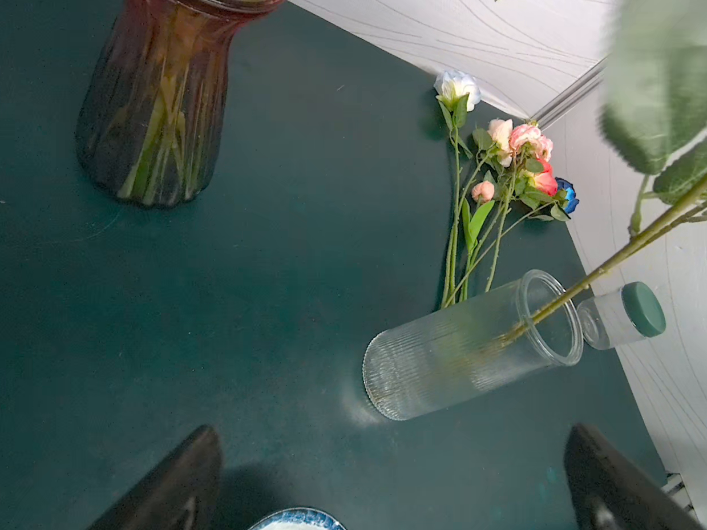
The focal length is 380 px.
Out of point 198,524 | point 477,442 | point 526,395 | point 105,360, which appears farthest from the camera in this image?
point 526,395

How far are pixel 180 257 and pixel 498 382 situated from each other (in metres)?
0.285

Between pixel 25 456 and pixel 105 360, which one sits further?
pixel 105 360

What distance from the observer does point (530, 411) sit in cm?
50.7

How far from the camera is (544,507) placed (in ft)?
1.512

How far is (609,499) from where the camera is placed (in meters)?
0.078

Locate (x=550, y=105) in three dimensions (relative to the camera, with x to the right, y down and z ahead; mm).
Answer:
(474, -359, 847)

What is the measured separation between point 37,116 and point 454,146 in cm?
54.2

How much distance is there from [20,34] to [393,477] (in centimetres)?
50.2

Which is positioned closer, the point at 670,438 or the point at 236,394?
the point at 236,394

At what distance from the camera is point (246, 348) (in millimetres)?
354

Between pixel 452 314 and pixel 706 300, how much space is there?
60.6cm

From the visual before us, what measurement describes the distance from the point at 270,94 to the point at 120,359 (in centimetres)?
31.7

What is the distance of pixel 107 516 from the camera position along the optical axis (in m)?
0.074

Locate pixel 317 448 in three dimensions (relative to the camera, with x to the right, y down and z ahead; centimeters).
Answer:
(-2.9, 14.9, 35.5)

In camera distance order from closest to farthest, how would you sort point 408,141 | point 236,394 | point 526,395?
point 236,394 → point 526,395 → point 408,141

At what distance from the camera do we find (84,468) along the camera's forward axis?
10.98 inches

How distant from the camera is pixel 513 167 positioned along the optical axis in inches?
26.82

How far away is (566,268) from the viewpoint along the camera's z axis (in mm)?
696

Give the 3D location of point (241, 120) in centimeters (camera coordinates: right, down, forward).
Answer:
(-12.4, -15.5, 43.8)

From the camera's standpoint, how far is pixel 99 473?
281mm

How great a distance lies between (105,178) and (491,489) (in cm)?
47.3

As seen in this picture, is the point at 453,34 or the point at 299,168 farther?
the point at 453,34
